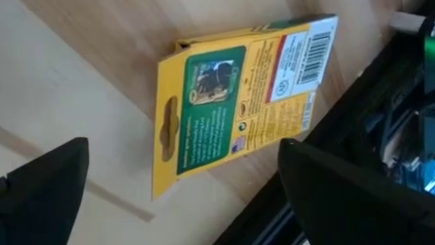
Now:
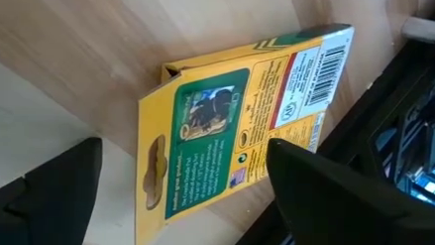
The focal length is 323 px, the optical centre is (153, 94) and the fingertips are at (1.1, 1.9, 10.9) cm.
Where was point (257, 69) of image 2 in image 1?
[252, 47]
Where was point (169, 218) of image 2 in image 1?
[180, 174]
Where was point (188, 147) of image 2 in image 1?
[196, 110]
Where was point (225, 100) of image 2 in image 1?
[226, 72]
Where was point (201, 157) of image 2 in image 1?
[207, 121]
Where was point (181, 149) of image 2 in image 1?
[190, 112]
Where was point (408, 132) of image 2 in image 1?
[398, 118]
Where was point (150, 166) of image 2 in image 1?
[166, 120]
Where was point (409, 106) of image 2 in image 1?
[395, 90]
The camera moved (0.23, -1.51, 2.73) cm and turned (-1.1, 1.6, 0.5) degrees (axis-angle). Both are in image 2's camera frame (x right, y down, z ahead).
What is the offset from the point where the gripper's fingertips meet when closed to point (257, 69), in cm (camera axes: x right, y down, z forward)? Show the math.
In image 1: (252, 47)
Lens distortion: small
With the camera's turn undone = (252, 47) rotated by (1.1, -1.6, -0.5) degrees = (242, 40)
Parallax in y = 40 - 69 = -29 px
Pixels from centre = 40 - 94 = -54 px
Depth = (focal length * move down - pixels from centre * move ahead) / parallax = (323 * (-1.51) - (-54) * 2.73) / (-29) = (-487.73 - (-147.42)) / (-29) = -340.31 / (-29) = 11.7 cm
Right of the camera = (x - centre x) * depth / focal length = (257 - 153) * 11.7 / 323 = 3.8 cm
Down from the camera = (y - centre y) * depth / focal length = (69 - 94) * 11.7 / 323 = -0.9 cm
From the fingertips = (right, down, depth) - fingertips = (3.8, -0.9, 11.7) - (1.1, 1.9, 10.9) = (2.7, -2.8, 0.8) cm
If I closed now, would that point be between the fingertips? no
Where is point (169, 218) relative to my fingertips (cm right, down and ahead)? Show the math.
In image 1: (180, 174)
Lens distortion: small
With the camera's turn undone = (180, 174) rotated by (1.1, -1.6, -0.5) degrees = (171, 167)
Parallax in y = 167 - 218 = -51 px
Pixels from centre = 167 - 94 = 73 px
Depth = (focal length * move down - pixels from centre * move ahead) / parallax = (323 * (-1.51) - 73 * 2.73) / (-51) = (-487.73 - 199.29) / (-51) = -687.02 / (-51) = 13.5 cm
Right of the camera = (x - centre x) * depth / focal length = (169 - 153) * 13.5 / 323 = 0.7 cm
Down from the camera = (y - centre y) * depth / focal length = (218 - 94) * 13.5 / 323 = 5.2 cm
From the fingertips = (right, down, depth) - fingertips = (0.7, 5.2, 13.5) - (1.1, 1.9, 10.9) = (-0.4, 3.3, 2.6) cm
If I closed now, would that point be between the fingertips? no
